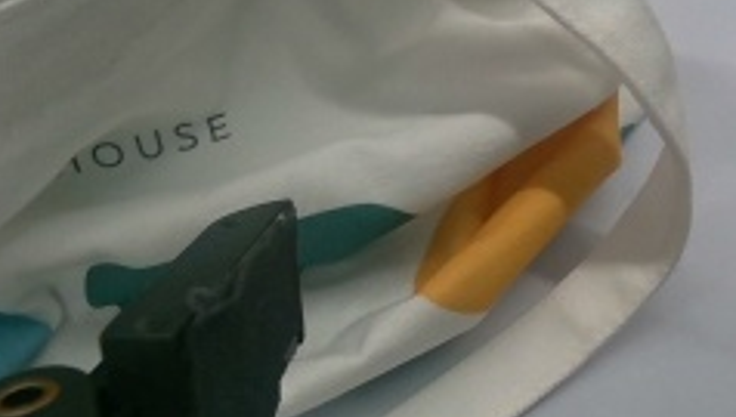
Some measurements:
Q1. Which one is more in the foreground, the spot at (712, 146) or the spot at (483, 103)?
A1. the spot at (483, 103)

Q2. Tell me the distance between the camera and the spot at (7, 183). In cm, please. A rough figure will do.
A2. approx. 19 centimetres

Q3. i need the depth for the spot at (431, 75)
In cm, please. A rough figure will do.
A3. approx. 19 centimetres

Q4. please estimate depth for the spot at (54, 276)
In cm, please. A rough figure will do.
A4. approx. 21 centimetres

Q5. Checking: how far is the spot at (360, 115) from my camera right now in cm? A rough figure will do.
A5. approx. 20 centimetres

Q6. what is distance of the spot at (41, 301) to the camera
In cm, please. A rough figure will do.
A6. approx. 22 centimetres

